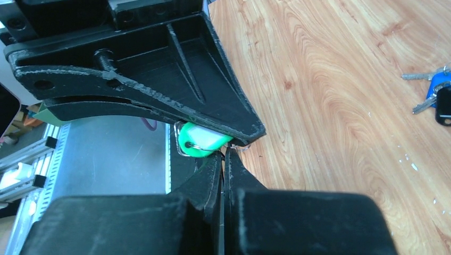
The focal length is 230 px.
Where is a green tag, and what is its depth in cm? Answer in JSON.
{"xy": [196, 135], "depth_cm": 12.5}
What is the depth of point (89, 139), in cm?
56.2
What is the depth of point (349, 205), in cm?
3.2
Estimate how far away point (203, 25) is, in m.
0.134
